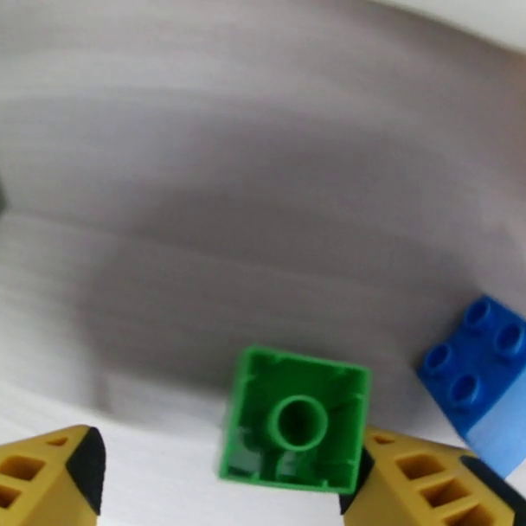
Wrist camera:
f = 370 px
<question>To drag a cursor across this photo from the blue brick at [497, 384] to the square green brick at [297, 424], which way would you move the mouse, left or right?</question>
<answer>Left.</answer>
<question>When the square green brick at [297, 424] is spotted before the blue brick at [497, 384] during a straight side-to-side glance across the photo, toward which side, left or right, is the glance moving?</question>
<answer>Right.</answer>
